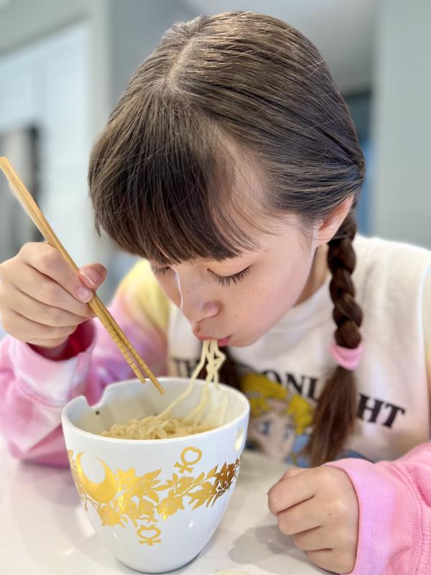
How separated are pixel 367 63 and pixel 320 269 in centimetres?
327

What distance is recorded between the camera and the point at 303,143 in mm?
462

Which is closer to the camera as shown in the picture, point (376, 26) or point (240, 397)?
point (240, 397)

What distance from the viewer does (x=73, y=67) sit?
2.62m

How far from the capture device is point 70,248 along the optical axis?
268 cm

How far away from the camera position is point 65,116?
8.92 ft

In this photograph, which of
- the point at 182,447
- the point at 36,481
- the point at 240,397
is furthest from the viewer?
the point at 36,481

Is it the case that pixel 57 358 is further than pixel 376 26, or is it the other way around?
pixel 376 26

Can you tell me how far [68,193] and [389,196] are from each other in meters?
1.67

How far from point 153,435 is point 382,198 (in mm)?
1792

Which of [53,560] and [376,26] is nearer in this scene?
[53,560]

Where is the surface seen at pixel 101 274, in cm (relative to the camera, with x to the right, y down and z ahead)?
(-12, -1, 52)

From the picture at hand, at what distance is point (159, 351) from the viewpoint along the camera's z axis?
831 millimetres

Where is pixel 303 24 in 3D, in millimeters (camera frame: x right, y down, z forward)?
(513, -1530, 2861)

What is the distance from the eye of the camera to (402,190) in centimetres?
200

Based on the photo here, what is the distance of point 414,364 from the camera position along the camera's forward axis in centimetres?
62

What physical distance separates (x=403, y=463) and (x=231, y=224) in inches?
11.8

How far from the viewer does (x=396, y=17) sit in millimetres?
2008

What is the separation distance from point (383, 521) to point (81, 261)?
2.34 meters

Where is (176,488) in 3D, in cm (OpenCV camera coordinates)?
(-3, 16, 40)

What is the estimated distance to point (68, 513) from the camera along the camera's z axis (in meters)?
0.52

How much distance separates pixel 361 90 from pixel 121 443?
13.2 feet

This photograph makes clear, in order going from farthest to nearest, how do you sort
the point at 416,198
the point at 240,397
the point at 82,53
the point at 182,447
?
the point at 82,53
the point at 416,198
the point at 240,397
the point at 182,447
